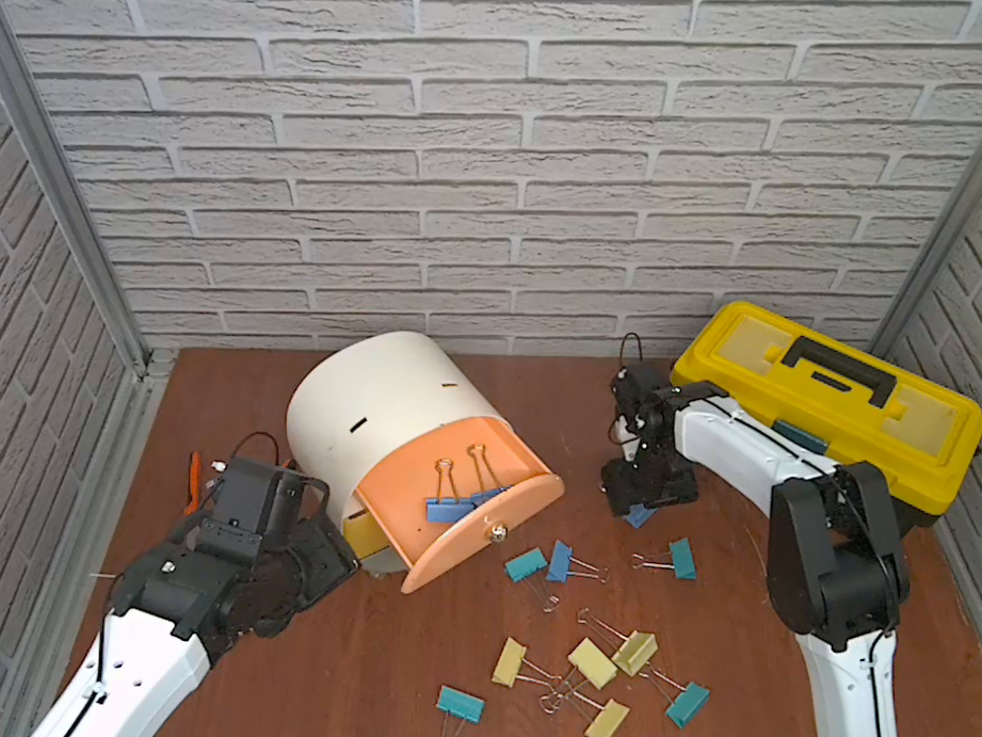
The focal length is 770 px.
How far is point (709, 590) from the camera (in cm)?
98.5
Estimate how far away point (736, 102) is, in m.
0.95
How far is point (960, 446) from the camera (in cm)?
90.6
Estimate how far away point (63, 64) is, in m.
0.91
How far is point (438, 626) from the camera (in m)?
0.95
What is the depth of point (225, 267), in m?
1.14
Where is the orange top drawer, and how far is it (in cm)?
(397, 497), 84.3 cm
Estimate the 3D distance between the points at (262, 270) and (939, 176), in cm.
94.4
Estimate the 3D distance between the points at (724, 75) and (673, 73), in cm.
6.2
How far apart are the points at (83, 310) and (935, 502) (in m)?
1.14
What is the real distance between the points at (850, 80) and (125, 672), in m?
0.99
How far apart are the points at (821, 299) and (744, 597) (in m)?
0.50
